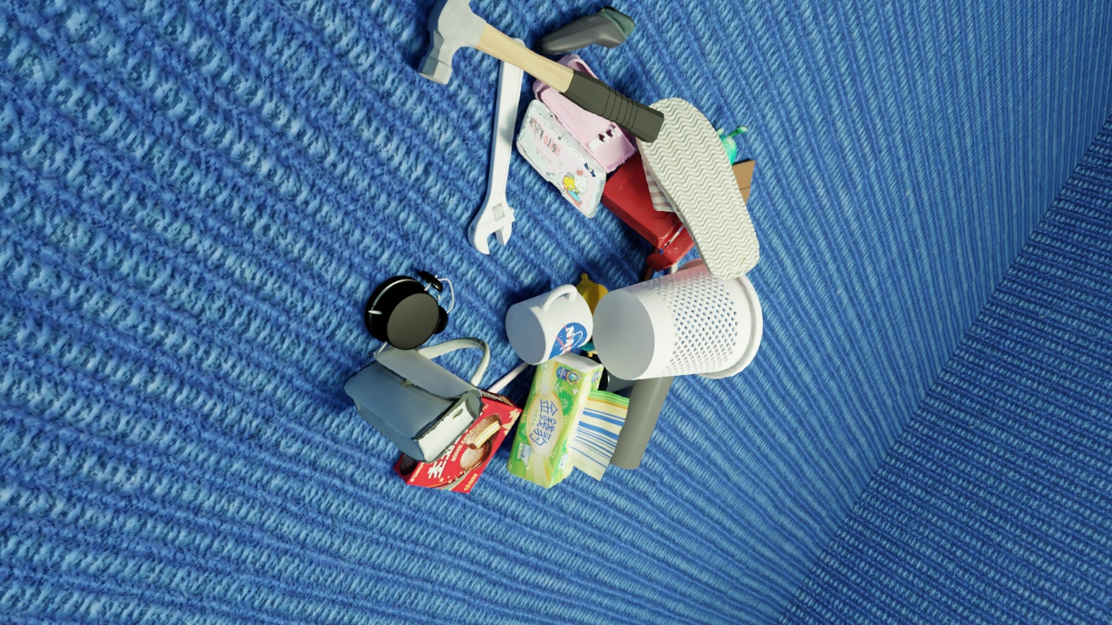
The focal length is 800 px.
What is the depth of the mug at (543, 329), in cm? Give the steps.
Edge pixels: (509, 341), (589, 308)
Physical size ≈ 12.5 cm
Size in the image = √((589 - 509)² + (341 - 308)²) = 87 px
Depth = focal length × physical size / size in the image = 800 × 12.5 / 87 = 114.9 cm
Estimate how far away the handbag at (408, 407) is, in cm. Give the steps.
Edge pixels: (344, 391), (481, 391)
Physical size ≈ 17.1 cm
Size in the image = 481 - 344 = 137 px
Depth = focal length × physical size / size in the image = 800 × 17.1 / 137 = 99.9 cm
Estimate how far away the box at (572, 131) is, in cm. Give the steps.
Edge pixels: (534, 81), (616, 169)
Physical size ≈ 16.0 cm
Size in the image = √((616 - 534)² + (169 - 81)²) = 120 px
Depth = focal length × physical size / size in the image = 800 × 16.0 / 120 = 106.7 cm
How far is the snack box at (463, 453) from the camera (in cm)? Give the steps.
Edge pixels: (411, 485), (516, 405)
Physical size ≈ 19.1 cm
Size in the image = √((516 - 411)² + (485 - 405)²) = 132 px
Depth = focal length × physical size / size in the image = 800 × 19.1 / 132 = 115.8 cm
